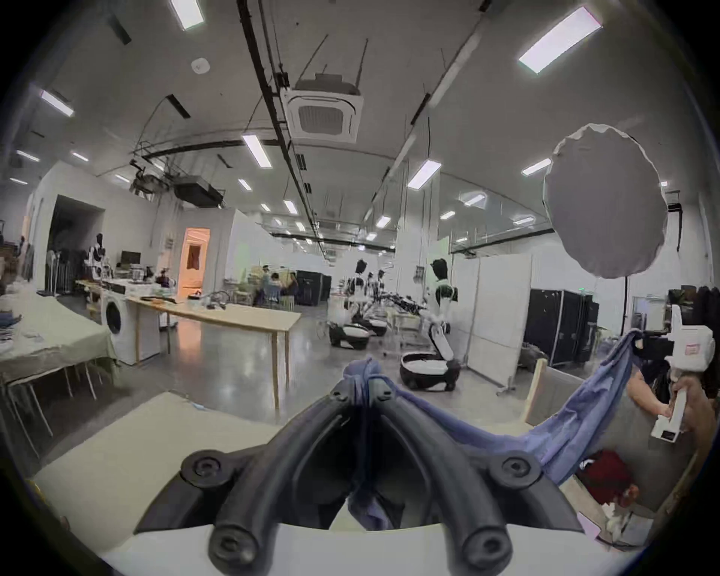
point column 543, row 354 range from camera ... 2.5 m
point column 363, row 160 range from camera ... 6.0 m
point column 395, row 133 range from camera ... 4.5 m
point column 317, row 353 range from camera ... 3.3 m
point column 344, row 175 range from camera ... 7.1 m
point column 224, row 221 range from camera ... 5.7 m
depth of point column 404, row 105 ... 3.5 m
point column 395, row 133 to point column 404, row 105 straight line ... 1.0 m
